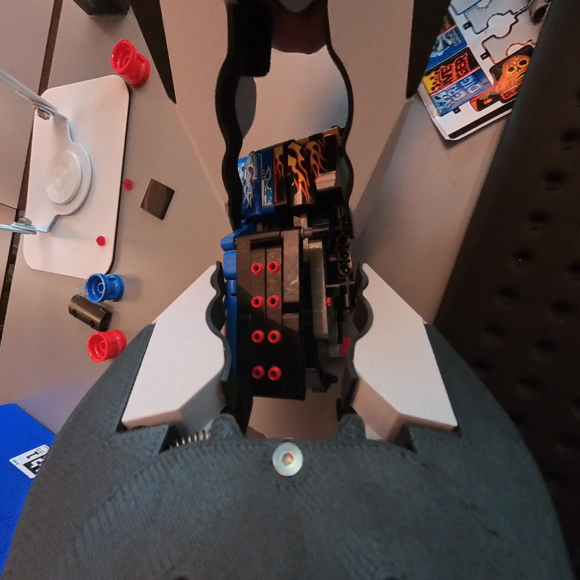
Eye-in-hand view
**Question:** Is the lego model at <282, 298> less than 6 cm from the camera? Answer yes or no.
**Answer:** No

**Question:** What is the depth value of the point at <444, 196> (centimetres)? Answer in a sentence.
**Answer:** From where the picture was taken, the point at <444, 196> is about 16.4 cm away.

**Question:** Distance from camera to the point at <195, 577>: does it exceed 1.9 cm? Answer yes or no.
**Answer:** Yes

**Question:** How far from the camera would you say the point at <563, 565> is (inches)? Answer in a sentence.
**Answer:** The camera is separated from the point at <563, 565> by 1.6 in.

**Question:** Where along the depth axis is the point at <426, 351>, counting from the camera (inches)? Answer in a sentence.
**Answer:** From where the picture was taken, the point at <426, 351> is about 3.1 in away.

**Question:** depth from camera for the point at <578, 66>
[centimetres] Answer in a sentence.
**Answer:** The depth of the point at <578, 66> is 12.6 cm.

